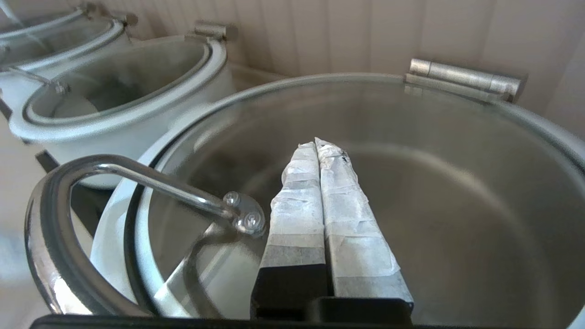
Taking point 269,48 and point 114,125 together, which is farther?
point 269,48

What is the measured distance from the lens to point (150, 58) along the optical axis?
22.19 inches

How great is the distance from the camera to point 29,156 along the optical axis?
56.7 cm

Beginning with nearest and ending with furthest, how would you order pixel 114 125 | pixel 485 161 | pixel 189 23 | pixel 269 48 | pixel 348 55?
pixel 485 161 → pixel 114 125 → pixel 348 55 → pixel 269 48 → pixel 189 23

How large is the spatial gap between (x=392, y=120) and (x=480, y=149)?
0.099 m

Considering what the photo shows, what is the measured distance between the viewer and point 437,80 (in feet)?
1.075

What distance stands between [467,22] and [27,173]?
2.368 ft

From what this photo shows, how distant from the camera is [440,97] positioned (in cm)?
32.3

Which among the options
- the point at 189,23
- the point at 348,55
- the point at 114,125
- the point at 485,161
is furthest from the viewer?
the point at 189,23

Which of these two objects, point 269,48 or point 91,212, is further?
point 269,48

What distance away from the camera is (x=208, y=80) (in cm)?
41.1

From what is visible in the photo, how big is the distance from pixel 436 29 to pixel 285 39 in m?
0.261

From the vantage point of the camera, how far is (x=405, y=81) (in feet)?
1.148

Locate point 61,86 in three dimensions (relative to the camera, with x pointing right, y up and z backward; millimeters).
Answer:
(-358, 122, -447)

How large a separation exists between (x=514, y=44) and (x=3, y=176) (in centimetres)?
80.7

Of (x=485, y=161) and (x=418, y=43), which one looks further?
(x=418, y=43)

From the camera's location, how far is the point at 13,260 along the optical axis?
363mm

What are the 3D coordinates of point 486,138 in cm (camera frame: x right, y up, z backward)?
(19.1, 2.7, -29.1)

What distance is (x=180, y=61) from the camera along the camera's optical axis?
1.741ft

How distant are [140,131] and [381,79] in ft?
1.036

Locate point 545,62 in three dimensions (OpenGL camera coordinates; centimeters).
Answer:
(26.9, 11.1, -31.2)

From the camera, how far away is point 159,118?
0.390 metres

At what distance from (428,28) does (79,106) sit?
52.9 cm
